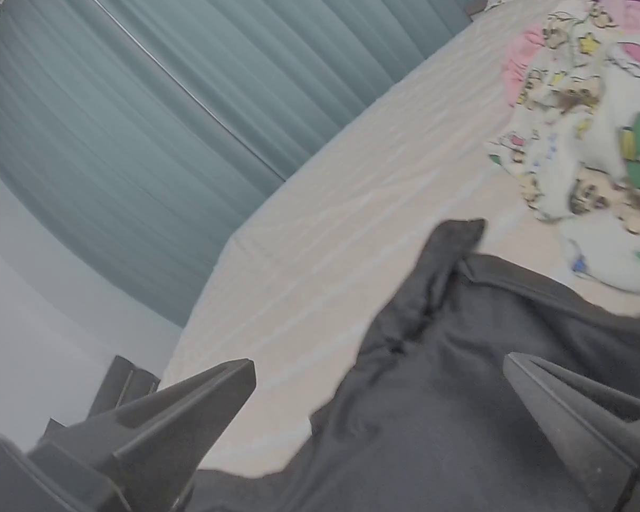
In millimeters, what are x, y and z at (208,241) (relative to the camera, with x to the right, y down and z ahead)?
(-744, -87, 1790)

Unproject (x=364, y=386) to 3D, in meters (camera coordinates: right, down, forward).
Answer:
(0.033, 0.106, 0.210)

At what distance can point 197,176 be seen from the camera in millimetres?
1522

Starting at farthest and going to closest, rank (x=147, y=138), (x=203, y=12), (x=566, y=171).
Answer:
(x=147, y=138)
(x=203, y=12)
(x=566, y=171)

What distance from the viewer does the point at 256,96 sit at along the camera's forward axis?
4.106 feet

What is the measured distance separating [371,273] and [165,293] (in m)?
2.217

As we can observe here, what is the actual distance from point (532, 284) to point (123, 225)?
219.3 cm

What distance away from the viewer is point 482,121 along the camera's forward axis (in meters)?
0.307

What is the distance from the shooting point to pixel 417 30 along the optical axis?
1018mm

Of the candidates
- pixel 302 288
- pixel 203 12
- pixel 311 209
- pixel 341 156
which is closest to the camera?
pixel 302 288

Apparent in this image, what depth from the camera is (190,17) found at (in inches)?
39.54

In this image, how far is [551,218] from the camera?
0.482 feet

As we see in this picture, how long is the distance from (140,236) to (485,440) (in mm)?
2144

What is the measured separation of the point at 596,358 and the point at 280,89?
1.481 meters

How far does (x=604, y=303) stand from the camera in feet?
0.344

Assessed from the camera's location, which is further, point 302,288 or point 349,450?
point 302,288

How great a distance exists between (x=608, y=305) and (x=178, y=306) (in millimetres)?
2483

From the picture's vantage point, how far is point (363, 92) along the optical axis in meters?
1.222

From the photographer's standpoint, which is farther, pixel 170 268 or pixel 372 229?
pixel 170 268

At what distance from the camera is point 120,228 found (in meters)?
1.732

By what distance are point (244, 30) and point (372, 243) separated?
1347 millimetres

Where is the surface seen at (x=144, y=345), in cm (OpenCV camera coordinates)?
(-139.7, 71.5, 198.8)

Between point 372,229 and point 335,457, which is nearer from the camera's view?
point 335,457
